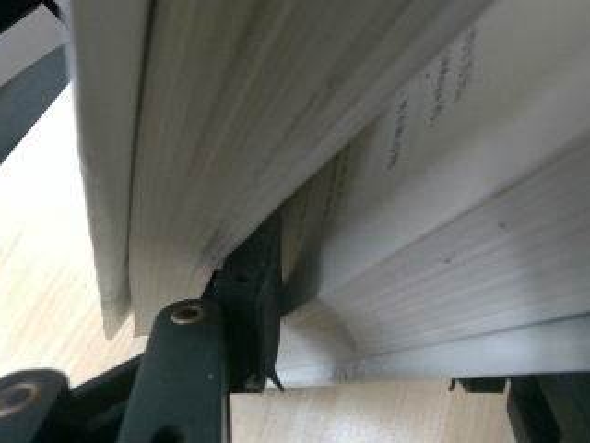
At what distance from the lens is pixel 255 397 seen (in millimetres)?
192

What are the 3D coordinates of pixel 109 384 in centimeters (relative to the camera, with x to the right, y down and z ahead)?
(-2.9, 2.6, 6.4)

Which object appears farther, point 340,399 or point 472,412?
point 340,399

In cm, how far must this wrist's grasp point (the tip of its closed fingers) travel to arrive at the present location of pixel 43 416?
7.9

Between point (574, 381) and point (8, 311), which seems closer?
point (574, 381)

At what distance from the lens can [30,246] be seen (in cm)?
32.0

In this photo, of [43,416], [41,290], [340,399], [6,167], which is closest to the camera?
[43,416]

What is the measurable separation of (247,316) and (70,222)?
292mm

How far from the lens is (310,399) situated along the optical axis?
182 millimetres

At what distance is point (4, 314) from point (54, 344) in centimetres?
6.3

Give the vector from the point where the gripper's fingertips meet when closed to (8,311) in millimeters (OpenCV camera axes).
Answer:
(-217, 56, 178)

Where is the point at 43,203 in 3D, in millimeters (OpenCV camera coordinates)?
(-209, -15, 342)

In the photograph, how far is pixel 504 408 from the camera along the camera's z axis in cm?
15.1

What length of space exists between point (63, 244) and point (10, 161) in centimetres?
15.9

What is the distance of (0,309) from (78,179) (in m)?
0.112

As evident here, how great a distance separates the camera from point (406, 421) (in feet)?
0.533

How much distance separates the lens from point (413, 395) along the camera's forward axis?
0.166 metres

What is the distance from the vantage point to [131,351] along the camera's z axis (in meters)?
0.233

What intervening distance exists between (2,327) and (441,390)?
0.289 m

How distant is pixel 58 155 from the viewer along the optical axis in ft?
1.215

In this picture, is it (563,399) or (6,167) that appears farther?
(6,167)

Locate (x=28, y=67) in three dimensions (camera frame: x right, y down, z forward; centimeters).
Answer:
(-68.5, -39.7, 105.7)

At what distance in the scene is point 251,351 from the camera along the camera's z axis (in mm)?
74

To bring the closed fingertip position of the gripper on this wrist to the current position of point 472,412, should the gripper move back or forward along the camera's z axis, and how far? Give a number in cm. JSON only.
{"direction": "forward", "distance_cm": 4.2}

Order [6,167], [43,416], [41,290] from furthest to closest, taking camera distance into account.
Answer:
[6,167] > [41,290] > [43,416]

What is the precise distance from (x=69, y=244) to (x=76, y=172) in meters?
0.076

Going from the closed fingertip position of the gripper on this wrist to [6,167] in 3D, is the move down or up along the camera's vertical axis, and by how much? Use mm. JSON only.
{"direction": "up", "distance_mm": 60}
